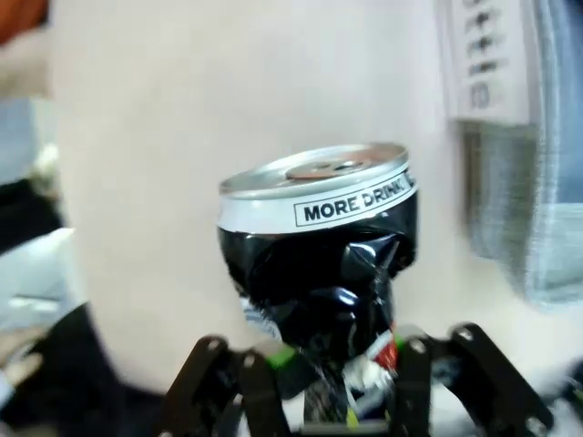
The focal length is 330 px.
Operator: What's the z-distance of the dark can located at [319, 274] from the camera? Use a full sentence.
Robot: The dark can located at [319, 274] lies at roughly 0.093 metres from the camera.
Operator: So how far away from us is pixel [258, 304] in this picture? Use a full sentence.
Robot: Pixel [258, 304] is at a depth of 0.100 metres.
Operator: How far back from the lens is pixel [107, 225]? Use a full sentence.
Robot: Pixel [107, 225] lies at roughly 0.239 metres from the camera.
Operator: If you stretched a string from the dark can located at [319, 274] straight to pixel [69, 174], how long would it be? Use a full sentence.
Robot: Going straight from the dark can located at [319, 274] to pixel [69, 174] covers 0.242 metres.
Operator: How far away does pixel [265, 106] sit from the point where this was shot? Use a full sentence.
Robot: Pixel [265, 106] appears at a camera distance of 0.200 metres.
